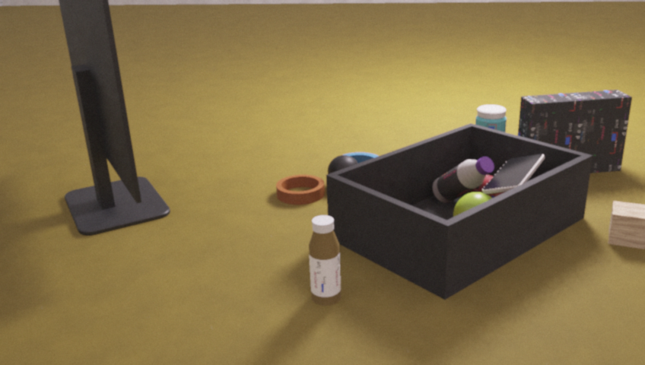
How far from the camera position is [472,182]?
113.5cm

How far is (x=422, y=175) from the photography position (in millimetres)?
1212

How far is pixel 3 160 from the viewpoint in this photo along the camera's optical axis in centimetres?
154.0

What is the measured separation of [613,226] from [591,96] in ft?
1.14

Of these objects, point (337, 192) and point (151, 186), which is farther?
point (151, 186)

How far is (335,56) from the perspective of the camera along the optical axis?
8.115 feet

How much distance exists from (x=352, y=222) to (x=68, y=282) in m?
0.46

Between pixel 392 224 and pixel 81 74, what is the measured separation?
61.4cm

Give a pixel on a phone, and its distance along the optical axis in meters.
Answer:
[513, 173], 1.092 meters

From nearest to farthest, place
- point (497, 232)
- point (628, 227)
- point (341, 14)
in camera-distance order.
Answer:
point (497, 232) < point (628, 227) < point (341, 14)

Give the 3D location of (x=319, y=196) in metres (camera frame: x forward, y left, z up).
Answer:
(1.257, 0.007, -0.028)

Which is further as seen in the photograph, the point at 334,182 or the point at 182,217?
the point at 182,217

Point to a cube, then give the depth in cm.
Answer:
[627, 225], 103.4 cm

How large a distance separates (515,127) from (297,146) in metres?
0.56

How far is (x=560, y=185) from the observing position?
1057 millimetres

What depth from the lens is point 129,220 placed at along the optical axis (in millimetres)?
1189

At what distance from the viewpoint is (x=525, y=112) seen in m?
1.29

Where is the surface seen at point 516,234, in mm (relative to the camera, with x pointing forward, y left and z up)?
(1007, -304, -82)

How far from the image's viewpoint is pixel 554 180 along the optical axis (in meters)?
1.04
